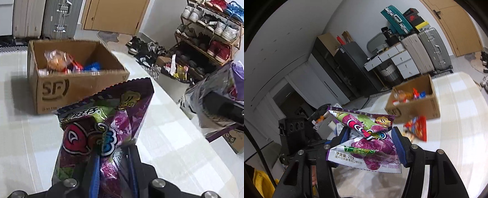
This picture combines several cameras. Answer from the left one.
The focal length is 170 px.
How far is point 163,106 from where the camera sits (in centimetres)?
54.1

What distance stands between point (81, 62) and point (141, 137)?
27.8 centimetres

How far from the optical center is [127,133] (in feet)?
0.382

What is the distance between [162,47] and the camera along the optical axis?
2152 millimetres

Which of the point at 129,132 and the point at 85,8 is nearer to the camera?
the point at 129,132

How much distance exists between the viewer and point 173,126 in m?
0.480

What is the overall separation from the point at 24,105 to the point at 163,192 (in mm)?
388

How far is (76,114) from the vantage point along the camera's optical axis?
0.130 metres

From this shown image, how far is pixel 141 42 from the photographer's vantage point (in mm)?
2146

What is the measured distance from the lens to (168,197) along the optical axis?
0.068 metres

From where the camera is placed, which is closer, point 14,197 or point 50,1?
point 14,197

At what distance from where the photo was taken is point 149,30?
258.5 cm

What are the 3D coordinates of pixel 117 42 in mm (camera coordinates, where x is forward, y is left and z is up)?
(2173, 52, 742)

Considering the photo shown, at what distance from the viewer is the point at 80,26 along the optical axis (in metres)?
2.191

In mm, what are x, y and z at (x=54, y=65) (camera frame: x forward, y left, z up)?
(361, 150, 77)

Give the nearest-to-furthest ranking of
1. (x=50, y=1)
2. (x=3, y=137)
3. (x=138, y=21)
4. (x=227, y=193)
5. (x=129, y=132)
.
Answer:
(x=129, y=132)
(x=3, y=137)
(x=227, y=193)
(x=50, y=1)
(x=138, y=21)

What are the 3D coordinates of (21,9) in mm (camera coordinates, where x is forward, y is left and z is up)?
(1238, 911, 844)

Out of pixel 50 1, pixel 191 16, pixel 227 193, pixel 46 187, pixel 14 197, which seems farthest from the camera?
pixel 191 16

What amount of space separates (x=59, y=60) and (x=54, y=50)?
85mm

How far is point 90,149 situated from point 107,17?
2487 mm

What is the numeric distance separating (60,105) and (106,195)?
0.301 meters

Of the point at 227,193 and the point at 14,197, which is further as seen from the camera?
the point at 227,193

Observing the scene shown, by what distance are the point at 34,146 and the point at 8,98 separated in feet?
0.519
